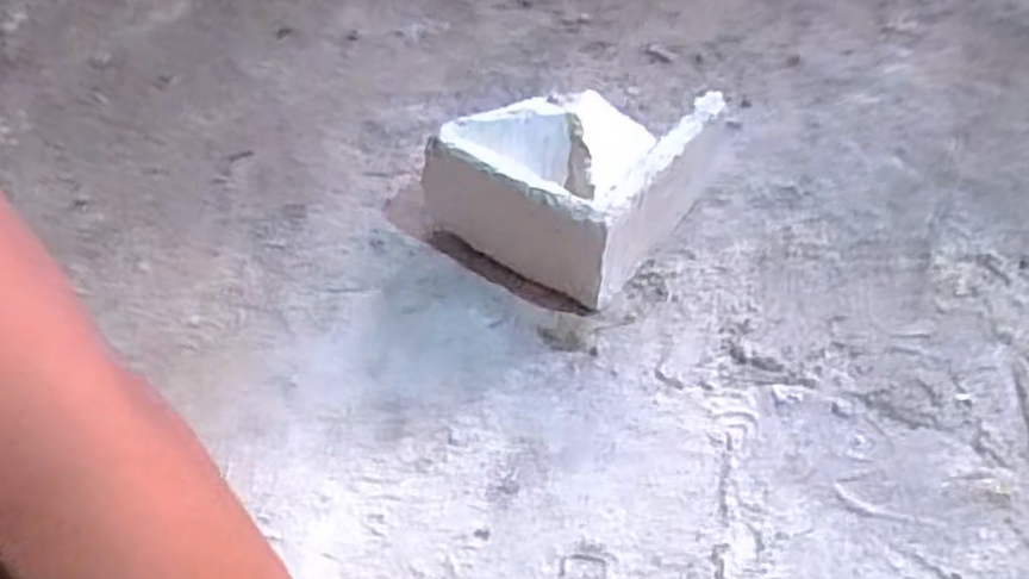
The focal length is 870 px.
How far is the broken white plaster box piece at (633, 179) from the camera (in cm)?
72.9
